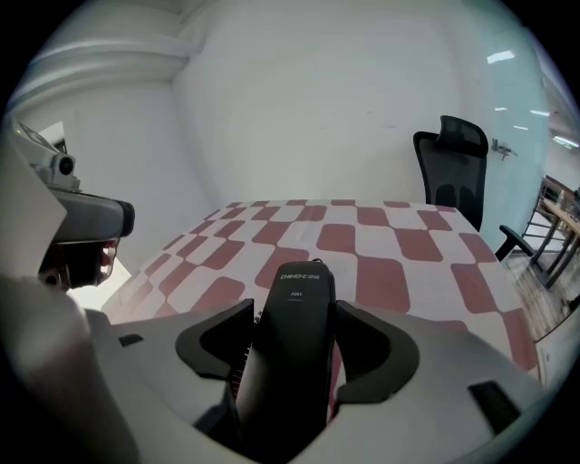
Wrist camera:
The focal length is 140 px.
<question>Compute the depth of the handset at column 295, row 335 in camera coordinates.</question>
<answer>8.4 cm.</answer>
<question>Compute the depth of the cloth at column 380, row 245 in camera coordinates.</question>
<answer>20.0 cm.</answer>
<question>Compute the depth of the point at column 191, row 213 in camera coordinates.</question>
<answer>116.3 cm.</answer>
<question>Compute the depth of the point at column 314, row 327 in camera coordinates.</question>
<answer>8.8 cm.</answer>
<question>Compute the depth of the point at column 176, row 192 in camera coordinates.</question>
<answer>100.2 cm.</answer>
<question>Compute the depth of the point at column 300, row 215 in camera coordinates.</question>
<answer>33.6 cm.</answer>
